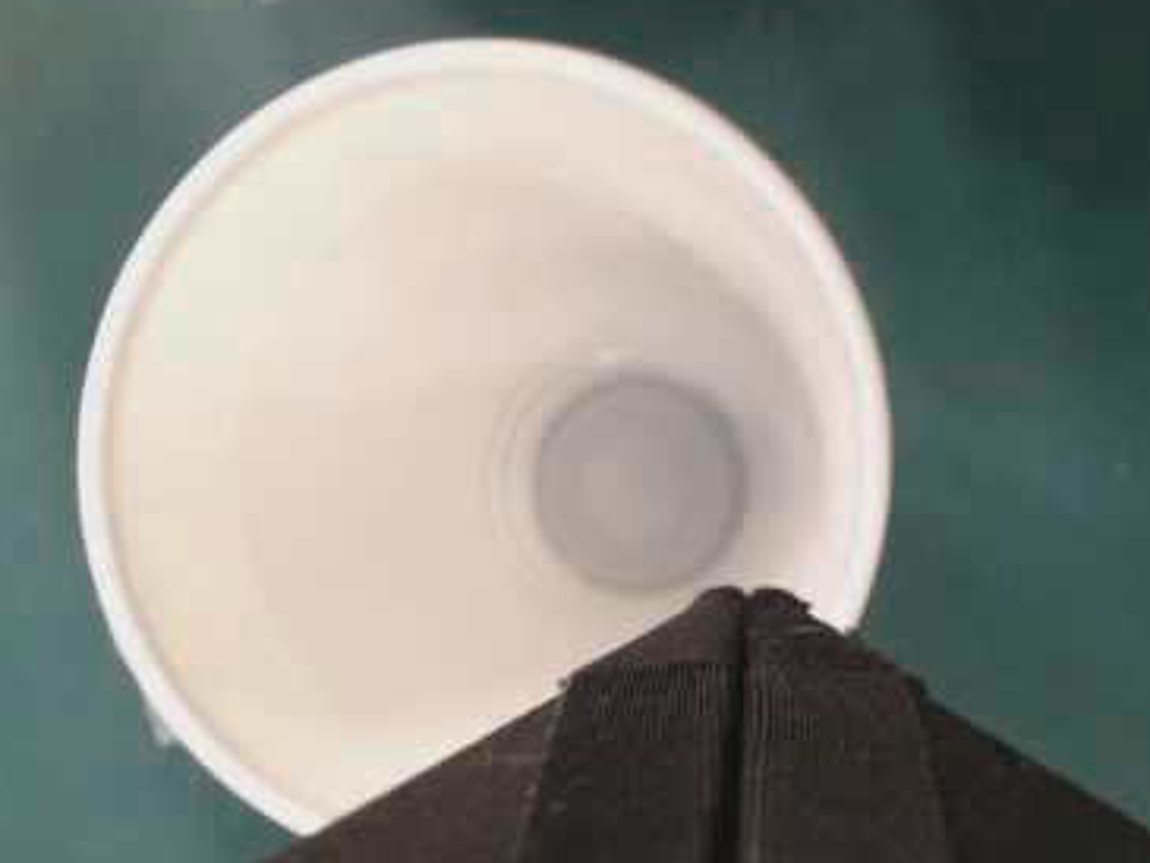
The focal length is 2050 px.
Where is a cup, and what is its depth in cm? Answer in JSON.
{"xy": [417, 373], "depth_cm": 22.0}
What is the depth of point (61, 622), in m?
0.246
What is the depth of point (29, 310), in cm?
24.4
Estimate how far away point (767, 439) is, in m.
0.226
